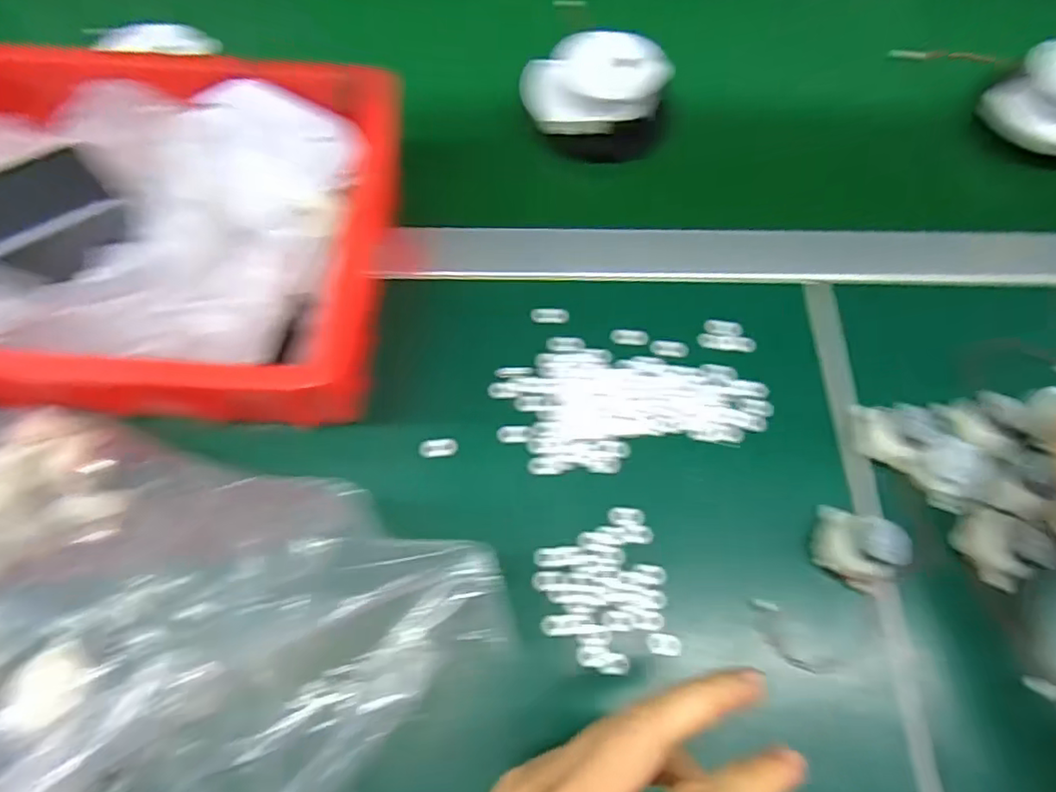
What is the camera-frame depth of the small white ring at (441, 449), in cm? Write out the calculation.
Opposite edges: (418, 449), (458, 447)
True span across the view: about 2.4 cm
Apparent span = sqrt((458 - 418)^2 + (449 - 447)^2) = 40 px
Focal length: about 600 px
Depth = focal length * true span / apparent span = 600 * 2.4 / 40 = 36.0 cm
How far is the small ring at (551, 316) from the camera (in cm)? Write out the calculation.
Opposite edges: (530, 316), (569, 316)
True span across the view: about 2.5 cm
Apparent span = 569 - 530 = 39 px
Depth = focal length * true span / apparent span = 600 * 2.5 / 39 = 38.5 cm
